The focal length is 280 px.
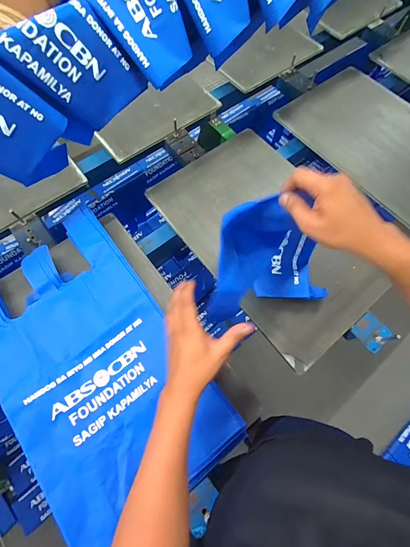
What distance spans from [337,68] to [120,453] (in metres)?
1.596

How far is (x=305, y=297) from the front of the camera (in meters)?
0.627

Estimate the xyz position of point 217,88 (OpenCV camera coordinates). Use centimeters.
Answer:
(4.4, -65.0, 92.5)

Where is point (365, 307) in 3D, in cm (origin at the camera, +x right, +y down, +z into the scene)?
(37.3, 7.6, 65.1)

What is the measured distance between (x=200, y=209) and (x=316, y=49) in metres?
0.769

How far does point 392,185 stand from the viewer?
79.9cm

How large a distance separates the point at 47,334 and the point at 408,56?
1.559m

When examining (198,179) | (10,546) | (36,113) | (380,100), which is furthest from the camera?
(10,546)

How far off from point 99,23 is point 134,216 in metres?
0.994

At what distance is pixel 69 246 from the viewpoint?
27.62 inches

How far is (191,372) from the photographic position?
394mm

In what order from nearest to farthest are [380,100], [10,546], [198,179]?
[198,179], [380,100], [10,546]

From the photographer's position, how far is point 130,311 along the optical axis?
0.587 meters

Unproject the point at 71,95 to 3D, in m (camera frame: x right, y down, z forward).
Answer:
(-0.230, -0.307, 0.453)

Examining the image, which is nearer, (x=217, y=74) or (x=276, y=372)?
(x=217, y=74)

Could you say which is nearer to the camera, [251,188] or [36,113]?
[36,113]

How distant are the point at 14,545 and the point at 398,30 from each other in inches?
98.27

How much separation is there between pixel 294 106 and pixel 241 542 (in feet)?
3.466

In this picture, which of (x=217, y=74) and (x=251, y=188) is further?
(x=217, y=74)

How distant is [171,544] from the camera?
298mm

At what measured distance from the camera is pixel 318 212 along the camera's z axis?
0.327m

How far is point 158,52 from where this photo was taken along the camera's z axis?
0.452 m

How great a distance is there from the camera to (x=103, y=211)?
1105mm
